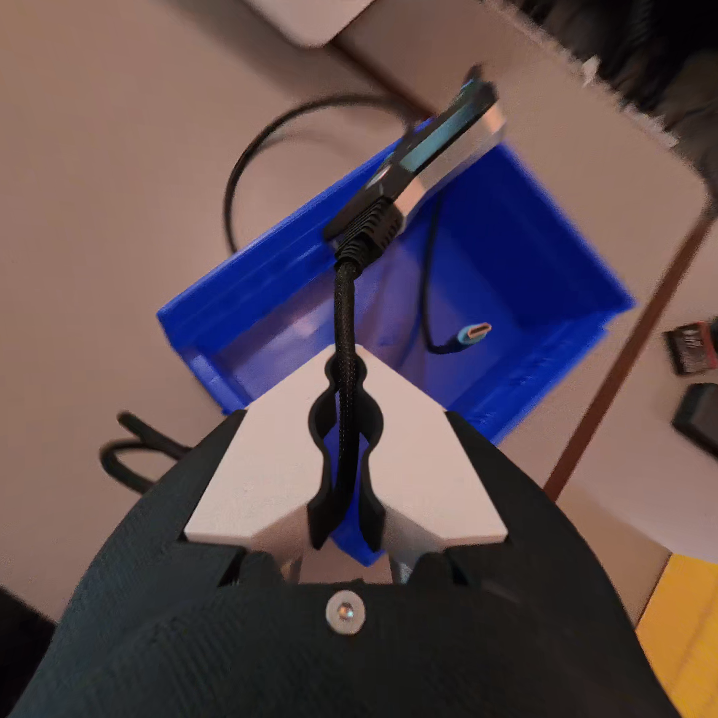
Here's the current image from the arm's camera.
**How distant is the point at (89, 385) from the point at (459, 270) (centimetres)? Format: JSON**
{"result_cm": 37.0}

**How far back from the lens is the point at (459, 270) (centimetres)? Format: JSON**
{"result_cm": 36.4}

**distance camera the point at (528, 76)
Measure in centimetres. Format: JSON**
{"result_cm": 42.1}

